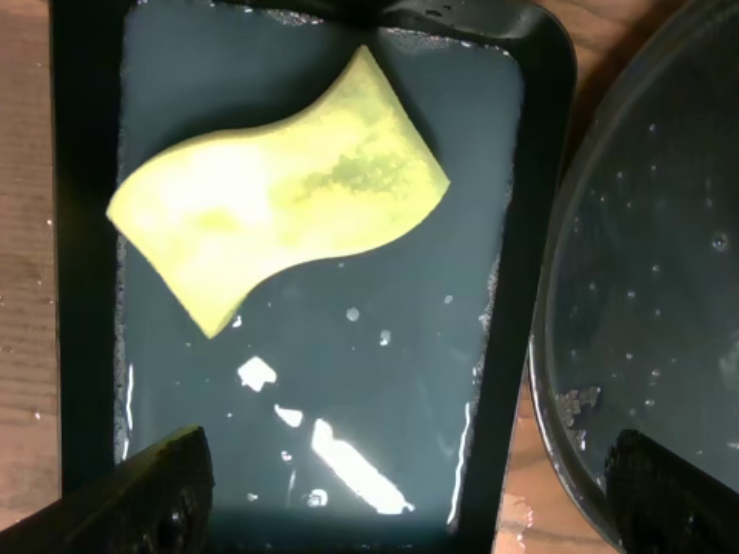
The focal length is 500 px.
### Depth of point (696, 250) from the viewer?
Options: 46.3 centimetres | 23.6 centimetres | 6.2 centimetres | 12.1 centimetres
23.6 centimetres

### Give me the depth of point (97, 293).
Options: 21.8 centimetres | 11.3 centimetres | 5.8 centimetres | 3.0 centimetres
21.8 centimetres

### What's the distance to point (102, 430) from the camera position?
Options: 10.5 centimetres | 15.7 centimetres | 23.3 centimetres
23.3 centimetres

